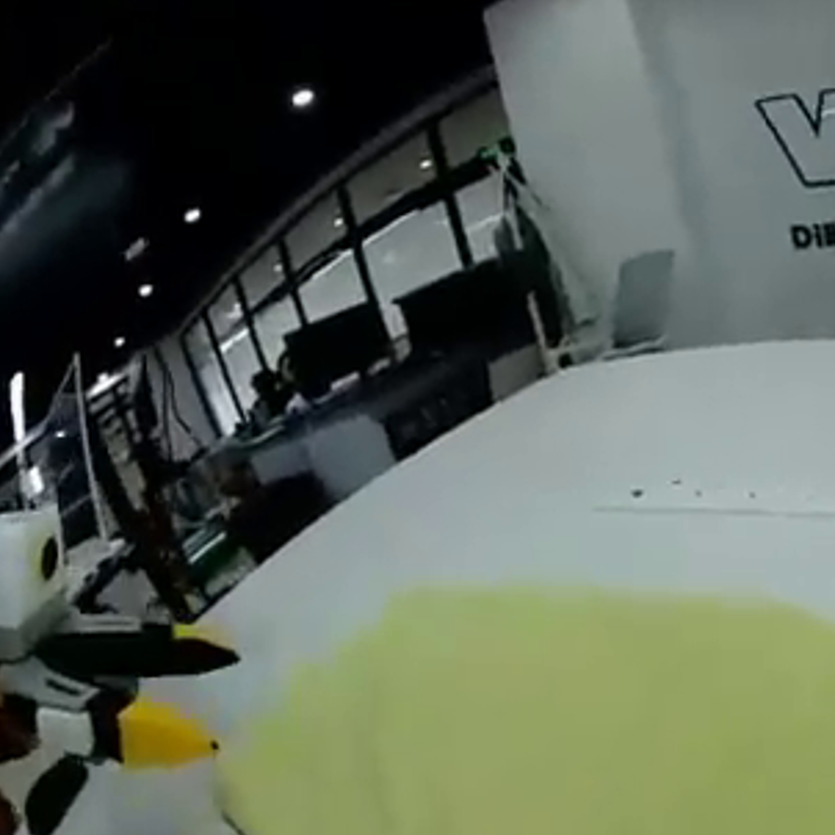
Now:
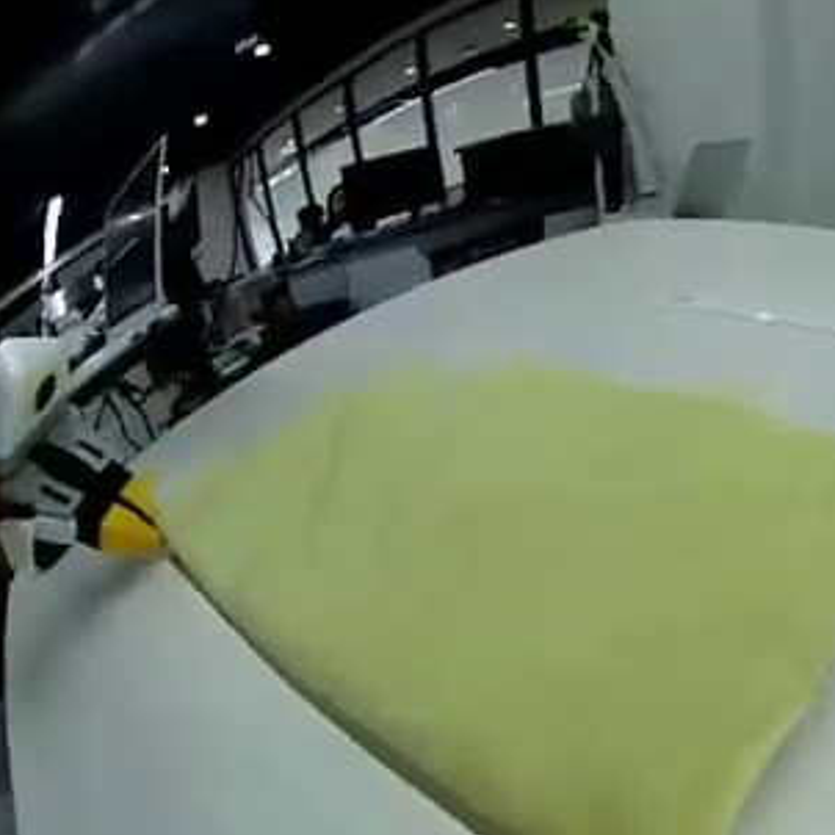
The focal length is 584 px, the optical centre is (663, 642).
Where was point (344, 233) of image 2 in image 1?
[297, 404]
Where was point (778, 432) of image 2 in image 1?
[782, 714]
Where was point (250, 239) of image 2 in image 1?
[212, 407]
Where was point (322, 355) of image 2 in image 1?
[280, 586]
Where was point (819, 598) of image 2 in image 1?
out of view
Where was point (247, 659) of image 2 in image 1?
out of view
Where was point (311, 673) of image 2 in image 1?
out of view
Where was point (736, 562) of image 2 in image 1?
out of view
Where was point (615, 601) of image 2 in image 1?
out of view
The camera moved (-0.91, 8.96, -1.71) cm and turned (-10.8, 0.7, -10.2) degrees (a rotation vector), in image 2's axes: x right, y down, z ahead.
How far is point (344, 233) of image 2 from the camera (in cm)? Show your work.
Match in image 1: (297, 404)
Lens distortion: too large to triangulate
Depth by eye ≈ 187.6 cm
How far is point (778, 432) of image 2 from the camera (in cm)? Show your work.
Match in image 1: (782, 714)
Lens distortion: too large to triangulate
Depth by eye ≈ 25.2 cm
